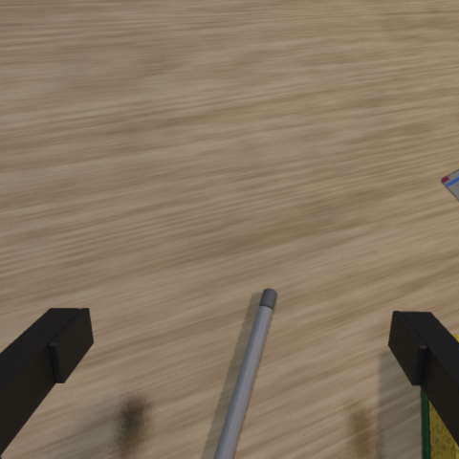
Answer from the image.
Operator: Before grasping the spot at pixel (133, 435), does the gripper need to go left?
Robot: yes
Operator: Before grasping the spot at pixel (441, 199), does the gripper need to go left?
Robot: no
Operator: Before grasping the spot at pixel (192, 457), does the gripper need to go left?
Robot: yes
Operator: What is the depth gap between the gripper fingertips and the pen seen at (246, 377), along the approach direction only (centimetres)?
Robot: Looks like 4.6 centimetres.
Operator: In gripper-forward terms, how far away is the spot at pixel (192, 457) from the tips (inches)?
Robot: The spot at pixel (192, 457) is 1.0 inches ahead.
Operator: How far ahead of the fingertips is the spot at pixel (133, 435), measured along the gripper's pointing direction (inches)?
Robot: Close to 1.2 inches.
